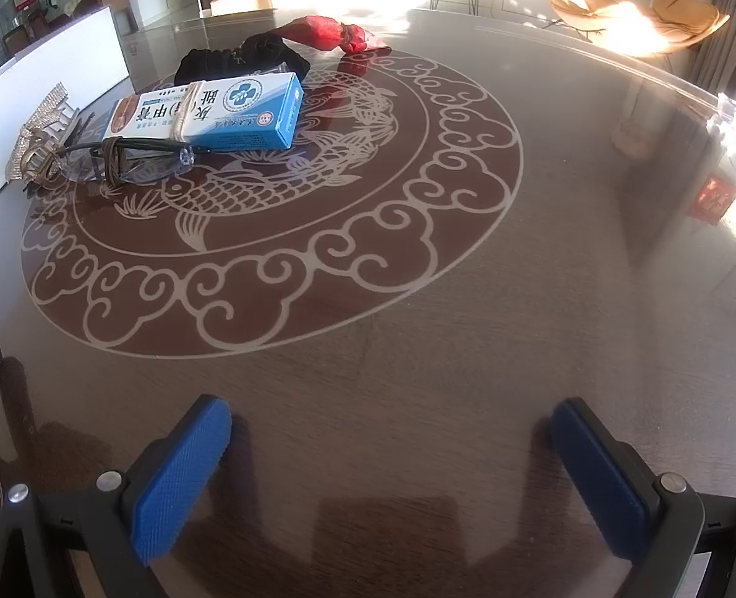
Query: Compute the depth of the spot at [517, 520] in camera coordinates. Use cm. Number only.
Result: 9.3
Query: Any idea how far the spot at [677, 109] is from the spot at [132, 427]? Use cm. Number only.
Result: 48.1
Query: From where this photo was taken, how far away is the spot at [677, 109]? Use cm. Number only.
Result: 25.1
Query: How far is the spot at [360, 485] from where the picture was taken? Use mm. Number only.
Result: 103
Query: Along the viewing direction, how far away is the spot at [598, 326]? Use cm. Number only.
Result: 12.7
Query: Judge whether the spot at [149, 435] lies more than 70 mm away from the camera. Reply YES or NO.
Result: YES.
